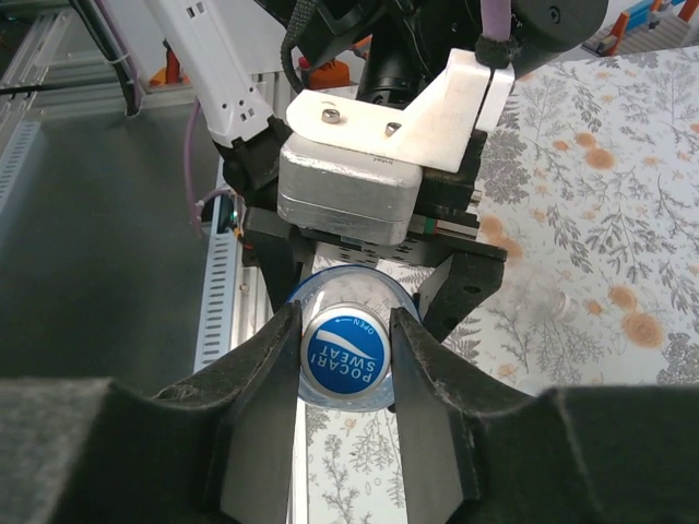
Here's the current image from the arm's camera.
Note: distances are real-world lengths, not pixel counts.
Input: Please compute the straight-line distance between pixel (142,153) and pixel (415,197).
Output: 69.1 centimetres
Input: From the camera, how far is pixel (415,197)?
Output: 12.5 centimetres
Input: what is distance of pixel (6,183) to the camera
Output: 68.3 centimetres
Input: What's the range from the camera to pixel (142,153)?
Output: 69.5 centimetres
Input: Give me the direct distance from pixel (232,306) to pixel (6,183).
Output: 46.9 centimetres
Input: camera to pixel (506,198) distance pls
Output: 58.8 centimetres
Input: distance between pixel (351,149) and pixel (308,91)?
Output: 3.4 centimetres
